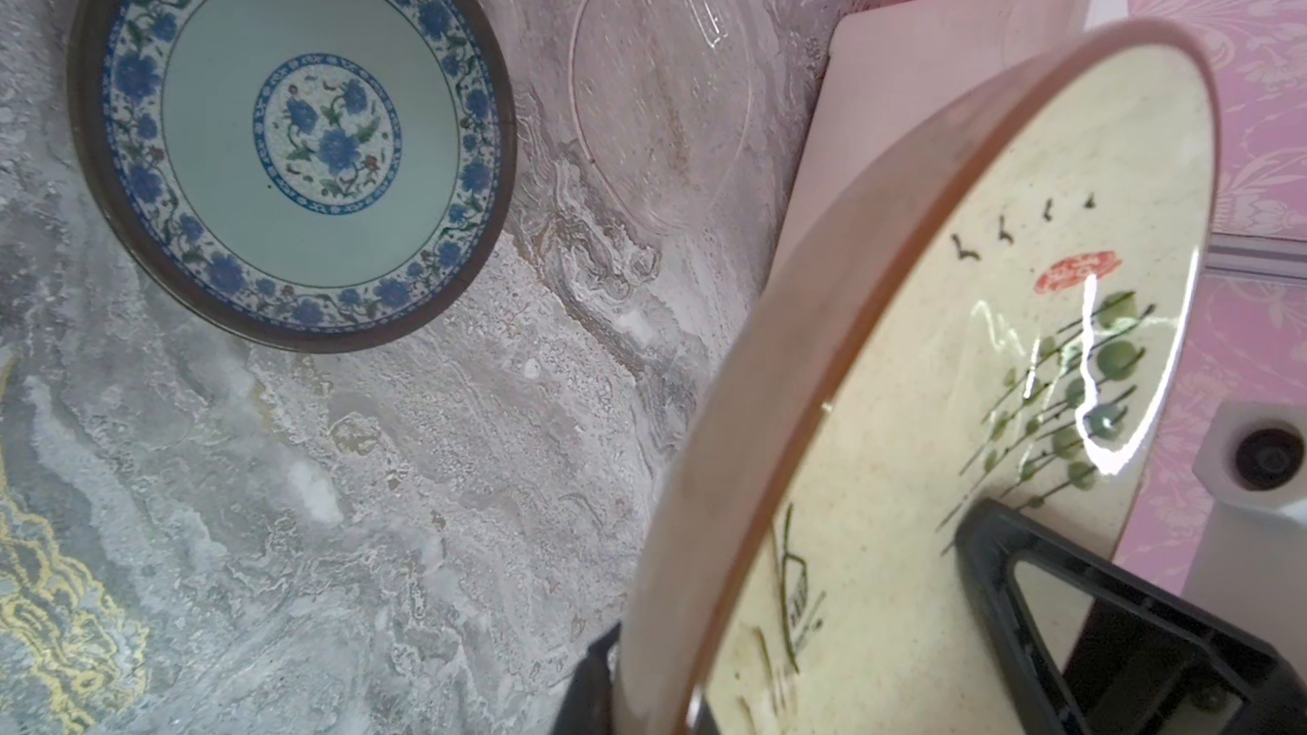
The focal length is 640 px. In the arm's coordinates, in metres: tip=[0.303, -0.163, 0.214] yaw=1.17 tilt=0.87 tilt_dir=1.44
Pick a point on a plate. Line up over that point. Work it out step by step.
Plate: at (285, 64)
Where the gripper would land: (188, 375)
Offset right in the image ≈ 0.043 m
Offset up in the image ≈ 0.099 m
Image right, in the arm's axes = (cos(yaw), sin(yaw)) = (cos(1.17), sin(1.17)) = (0.390, 0.921)
Image up, in the arm's axes = (-sin(yaw), cos(yaw)) = (-0.921, 0.390)
Move = offset right × image right + offset up × image up = 0.043 × (0.390, 0.921) + 0.099 × (-0.921, 0.390) = (-0.074, 0.078) m
New position = tip + move = (0.303, -0.163) + (-0.074, 0.078) = (0.229, -0.085) m
Distance to move = √((-0.074)² + 0.078²) = 0.108 m
Already lined up (within 0.02 m)? 0.108 ≥ 0.02, so no
